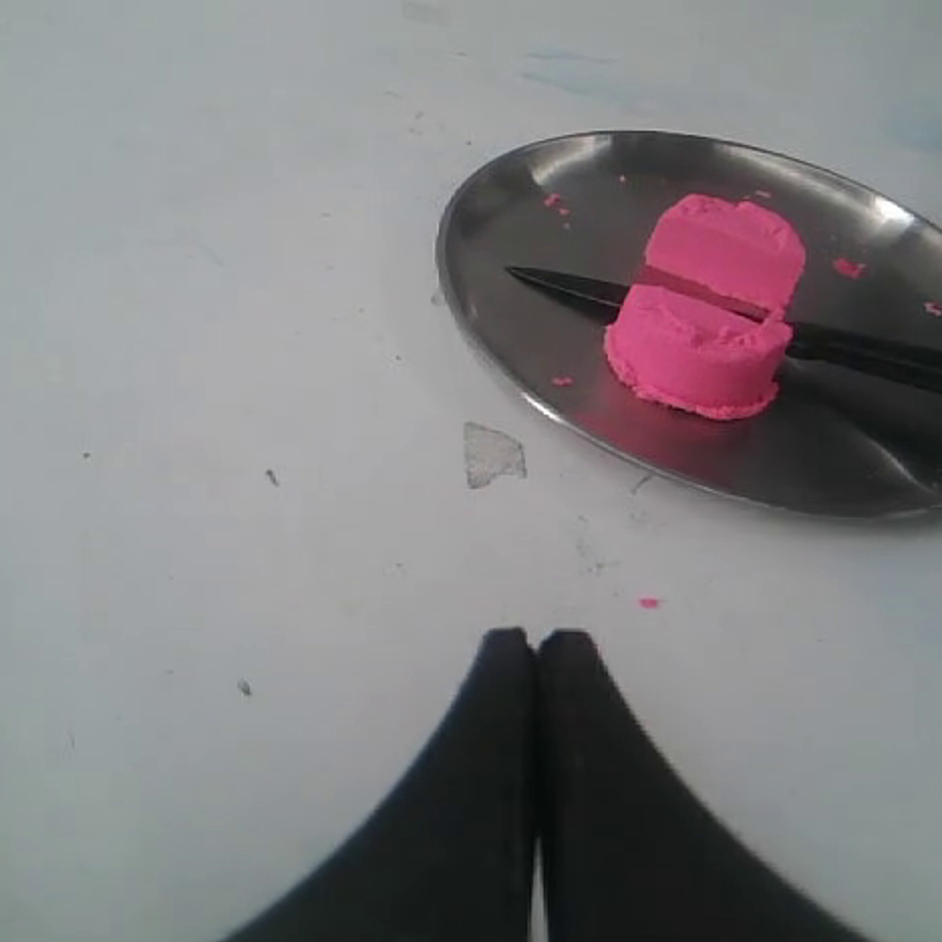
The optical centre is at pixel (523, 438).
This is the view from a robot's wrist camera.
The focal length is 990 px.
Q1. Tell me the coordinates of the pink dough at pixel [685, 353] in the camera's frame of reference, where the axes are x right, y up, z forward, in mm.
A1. [57, 30, 353]

